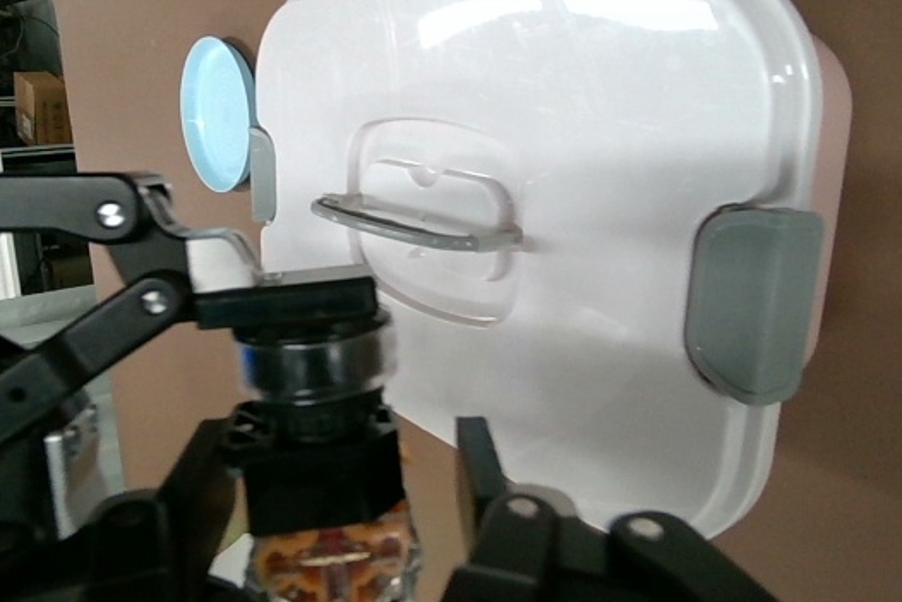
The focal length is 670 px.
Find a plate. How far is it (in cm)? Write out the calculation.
Location: (218, 84)
Edges: (217, 38), (217, 191)
Apparent size = 191 − 38 = 153 px
Physical size ≈ 18.4 cm
Depth = focal length × physical size ÷ apparent size = 670 × 18.4 ÷ 153 = 80.6 cm
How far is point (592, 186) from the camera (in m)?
0.256
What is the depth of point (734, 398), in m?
0.220
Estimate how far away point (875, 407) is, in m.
0.327
